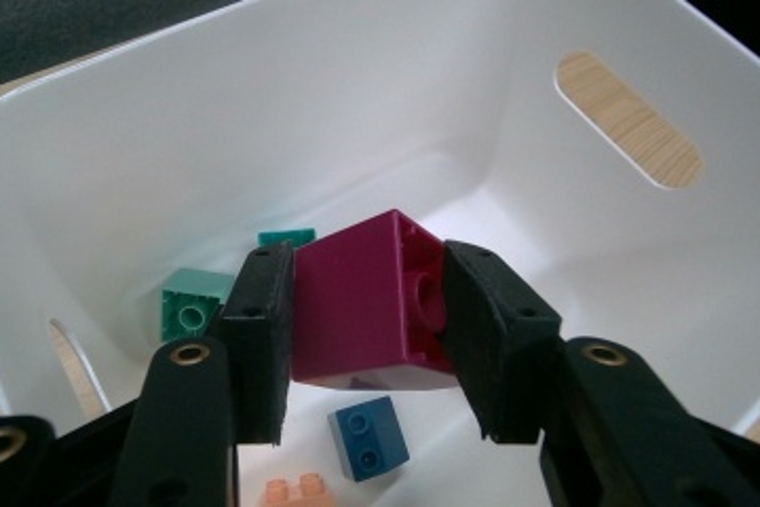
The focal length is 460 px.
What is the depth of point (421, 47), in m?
0.23
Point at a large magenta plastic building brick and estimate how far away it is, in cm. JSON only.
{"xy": [368, 269], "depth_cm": 9.7}
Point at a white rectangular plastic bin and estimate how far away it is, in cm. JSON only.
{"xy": [290, 115], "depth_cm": 21.3}
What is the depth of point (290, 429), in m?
0.23
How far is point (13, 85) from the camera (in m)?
0.31
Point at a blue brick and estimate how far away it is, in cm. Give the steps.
Location: (368, 436)
Opposite edges: (338, 449), (400, 428)
Size in the image = sqrt((400 - 338)^2 + (449 - 428)^2) = 65 px
True size: about 3.1 cm
Depth = focal length * true size / size in the image = 460 * 3.1 / 65 = 21.9 cm
